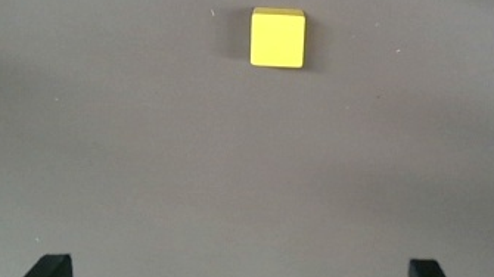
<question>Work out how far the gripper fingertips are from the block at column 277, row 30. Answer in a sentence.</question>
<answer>The distance separating the block at column 277, row 30 from the fingertips is 0.381 m.</answer>
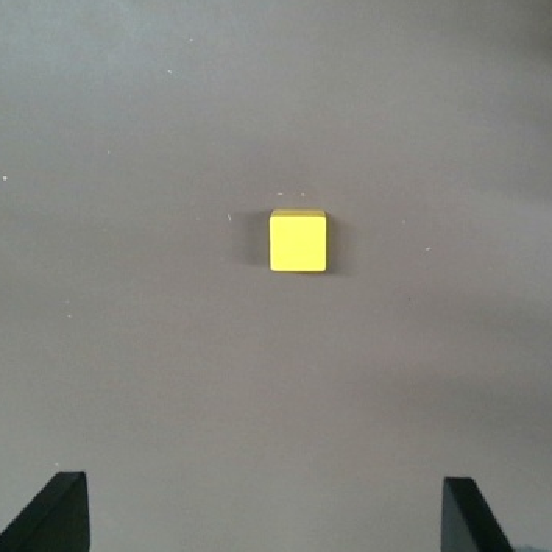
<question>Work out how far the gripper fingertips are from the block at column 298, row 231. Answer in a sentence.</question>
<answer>The distance separating the block at column 298, row 231 from the fingertips is 0.380 m.</answer>
